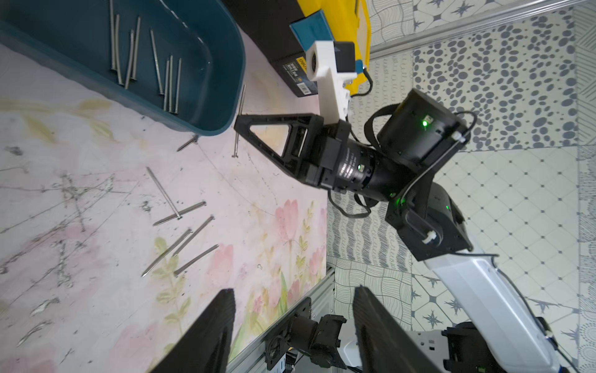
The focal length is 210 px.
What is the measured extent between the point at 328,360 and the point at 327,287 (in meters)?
0.318

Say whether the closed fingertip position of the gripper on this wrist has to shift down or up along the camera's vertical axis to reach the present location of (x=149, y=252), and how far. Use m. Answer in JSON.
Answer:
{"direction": "down", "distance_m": 0.031}

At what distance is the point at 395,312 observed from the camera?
692 millimetres

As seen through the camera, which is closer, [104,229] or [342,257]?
[104,229]

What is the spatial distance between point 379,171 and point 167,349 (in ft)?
1.142

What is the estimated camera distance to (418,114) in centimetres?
20.4

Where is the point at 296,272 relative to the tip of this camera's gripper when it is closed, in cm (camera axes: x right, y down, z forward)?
(0.7, 17.7, 46.4)

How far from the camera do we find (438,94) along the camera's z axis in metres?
0.636

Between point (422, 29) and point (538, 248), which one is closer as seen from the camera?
point (538, 248)

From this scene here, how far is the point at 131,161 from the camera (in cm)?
24.1

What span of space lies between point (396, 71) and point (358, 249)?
58.6 cm

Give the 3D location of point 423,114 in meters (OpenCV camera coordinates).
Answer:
(0.125, -0.061, 0.202)

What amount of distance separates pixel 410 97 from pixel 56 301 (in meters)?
0.385

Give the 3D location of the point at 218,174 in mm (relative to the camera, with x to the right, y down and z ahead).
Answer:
(-124, -12, 346)

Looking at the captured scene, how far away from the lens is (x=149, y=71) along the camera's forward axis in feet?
0.826

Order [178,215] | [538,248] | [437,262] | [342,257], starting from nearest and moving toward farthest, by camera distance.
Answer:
1. [437,262]
2. [178,215]
3. [538,248]
4. [342,257]

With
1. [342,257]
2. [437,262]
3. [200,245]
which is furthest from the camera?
[342,257]

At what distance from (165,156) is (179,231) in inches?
3.84

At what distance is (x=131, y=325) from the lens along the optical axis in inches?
9.58

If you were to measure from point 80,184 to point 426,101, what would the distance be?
0.345m

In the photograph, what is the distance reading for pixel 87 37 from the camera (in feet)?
0.671

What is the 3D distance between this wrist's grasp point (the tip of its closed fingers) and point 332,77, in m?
0.197

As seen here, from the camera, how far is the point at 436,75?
639 mm

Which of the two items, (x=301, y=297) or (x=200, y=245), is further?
(x=301, y=297)

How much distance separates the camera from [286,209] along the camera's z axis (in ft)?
1.694

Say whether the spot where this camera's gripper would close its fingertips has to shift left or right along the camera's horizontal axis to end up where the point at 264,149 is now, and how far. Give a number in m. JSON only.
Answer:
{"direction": "left", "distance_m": 0.031}

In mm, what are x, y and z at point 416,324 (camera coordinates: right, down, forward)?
(388, 424, 661)
